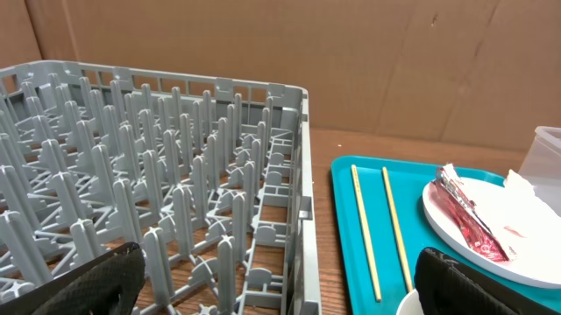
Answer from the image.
Which side of the image centre has room free of the white plate at pixel (532, 270), left or right? Answer: Left.
To tap the wooden chopstick at pixel (353, 166) on the edge farthest from the gripper, which edge should the gripper aim for, left or right as seen by the camera? Answer: Right.
Which way should the camera turn, right or left, for the white plate at pixel (532, 270) to leave the frame before whatever is at the centre of the current view does? Answer: Left.
